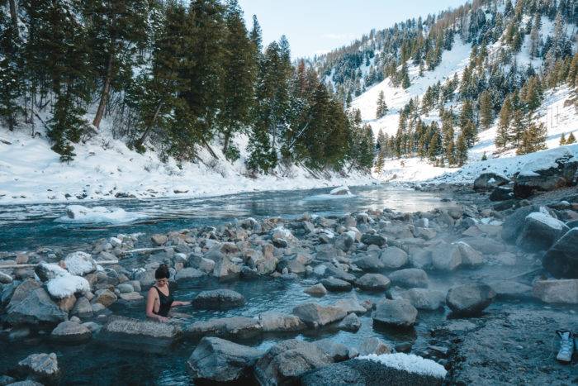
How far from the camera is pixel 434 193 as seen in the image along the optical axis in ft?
114

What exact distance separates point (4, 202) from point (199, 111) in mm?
18175

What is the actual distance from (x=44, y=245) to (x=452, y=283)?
10.2 meters

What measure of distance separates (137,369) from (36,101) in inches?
1153

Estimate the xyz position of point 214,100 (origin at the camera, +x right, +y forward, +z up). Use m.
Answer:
(-7.24, 31.94, 8.95)

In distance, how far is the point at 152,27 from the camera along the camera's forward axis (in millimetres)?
30516

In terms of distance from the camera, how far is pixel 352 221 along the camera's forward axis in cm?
1273

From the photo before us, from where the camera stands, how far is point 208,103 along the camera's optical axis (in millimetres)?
31781

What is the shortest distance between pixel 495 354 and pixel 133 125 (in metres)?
31.7

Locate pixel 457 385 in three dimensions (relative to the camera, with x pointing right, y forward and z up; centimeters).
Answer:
(146, 287, -167)

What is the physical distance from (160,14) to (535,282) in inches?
1735

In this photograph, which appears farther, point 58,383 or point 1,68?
point 1,68

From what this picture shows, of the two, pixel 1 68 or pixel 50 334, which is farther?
pixel 1 68

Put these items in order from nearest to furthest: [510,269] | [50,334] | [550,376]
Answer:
1. [550,376]
2. [50,334]
3. [510,269]

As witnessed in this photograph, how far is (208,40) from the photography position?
30.3 metres

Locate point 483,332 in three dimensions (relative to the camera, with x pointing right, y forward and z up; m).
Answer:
(2.37, 4.03, -1.70)

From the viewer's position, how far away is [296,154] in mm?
46062

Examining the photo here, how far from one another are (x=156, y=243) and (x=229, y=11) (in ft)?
141

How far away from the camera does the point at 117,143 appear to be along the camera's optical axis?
26781 mm

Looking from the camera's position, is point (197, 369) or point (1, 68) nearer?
point (197, 369)

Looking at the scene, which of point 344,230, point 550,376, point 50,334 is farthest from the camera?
point 344,230

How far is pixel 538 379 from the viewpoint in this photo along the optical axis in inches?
112

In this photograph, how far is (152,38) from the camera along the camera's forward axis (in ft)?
98.9
